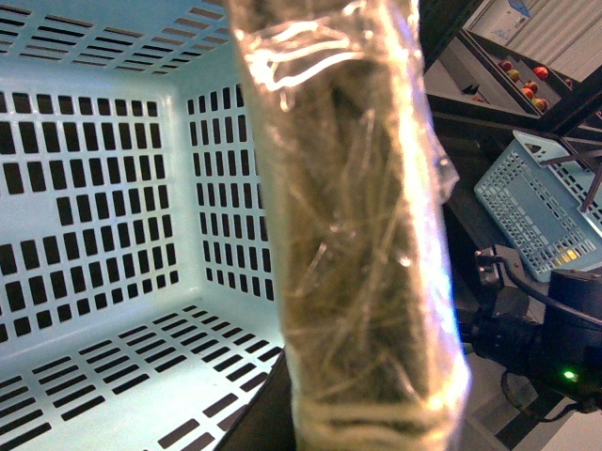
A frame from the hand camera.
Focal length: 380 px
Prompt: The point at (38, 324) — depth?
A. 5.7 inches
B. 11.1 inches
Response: B

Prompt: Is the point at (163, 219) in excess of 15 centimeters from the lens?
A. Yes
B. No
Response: A

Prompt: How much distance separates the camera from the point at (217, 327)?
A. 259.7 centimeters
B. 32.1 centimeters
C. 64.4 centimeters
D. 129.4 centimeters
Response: B

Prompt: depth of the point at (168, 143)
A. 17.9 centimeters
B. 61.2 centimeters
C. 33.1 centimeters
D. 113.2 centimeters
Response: C

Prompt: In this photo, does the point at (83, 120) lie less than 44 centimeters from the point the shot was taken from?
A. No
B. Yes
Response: B

